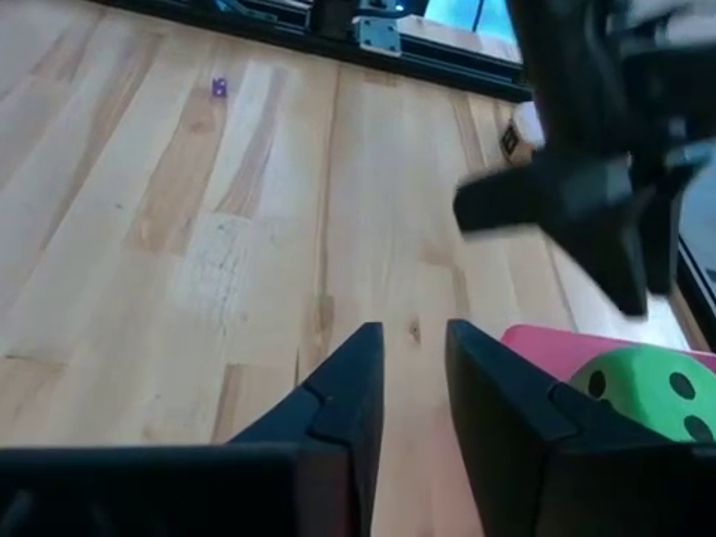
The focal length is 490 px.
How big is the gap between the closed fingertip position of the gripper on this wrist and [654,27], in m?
0.197

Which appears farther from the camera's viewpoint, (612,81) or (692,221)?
(692,221)

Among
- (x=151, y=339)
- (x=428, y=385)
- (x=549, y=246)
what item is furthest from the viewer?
(x=549, y=246)

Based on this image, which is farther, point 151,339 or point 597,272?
point 151,339

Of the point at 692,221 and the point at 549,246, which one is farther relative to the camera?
the point at 692,221

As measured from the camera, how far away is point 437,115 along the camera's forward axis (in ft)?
1.824

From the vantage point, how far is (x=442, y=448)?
30.5 cm

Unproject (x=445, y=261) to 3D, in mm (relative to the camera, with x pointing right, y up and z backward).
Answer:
(74, 6, -410)

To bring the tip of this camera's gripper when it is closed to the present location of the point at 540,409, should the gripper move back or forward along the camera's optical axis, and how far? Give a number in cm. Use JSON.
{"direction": "back", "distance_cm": 4.3}

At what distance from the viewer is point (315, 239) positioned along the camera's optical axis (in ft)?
1.289

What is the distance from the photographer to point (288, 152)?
1.487ft

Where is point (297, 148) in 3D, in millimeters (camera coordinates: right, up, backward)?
(-56, 113, -460)

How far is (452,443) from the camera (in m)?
0.309

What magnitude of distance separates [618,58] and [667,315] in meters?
0.311

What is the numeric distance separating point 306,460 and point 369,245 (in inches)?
14.36

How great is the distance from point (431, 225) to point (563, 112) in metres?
0.224

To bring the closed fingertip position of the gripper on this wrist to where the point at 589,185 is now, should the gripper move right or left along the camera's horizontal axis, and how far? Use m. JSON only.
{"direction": "right", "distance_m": 0.080}

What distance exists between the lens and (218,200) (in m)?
0.395

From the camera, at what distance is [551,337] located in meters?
0.301

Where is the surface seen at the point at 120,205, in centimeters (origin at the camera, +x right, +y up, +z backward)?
(-17.7, 4.7, -37.0)

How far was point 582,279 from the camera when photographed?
1.431 ft

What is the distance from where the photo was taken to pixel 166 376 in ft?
0.971

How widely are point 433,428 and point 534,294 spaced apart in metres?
0.162

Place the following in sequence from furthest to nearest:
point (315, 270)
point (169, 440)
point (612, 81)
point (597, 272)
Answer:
point (315, 270) > point (169, 440) > point (597, 272) > point (612, 81)

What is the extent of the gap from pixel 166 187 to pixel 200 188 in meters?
0.026

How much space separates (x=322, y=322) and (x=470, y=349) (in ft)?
0.860

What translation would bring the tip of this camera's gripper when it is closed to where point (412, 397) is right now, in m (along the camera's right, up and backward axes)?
(0.022, -0.068, -0.215)
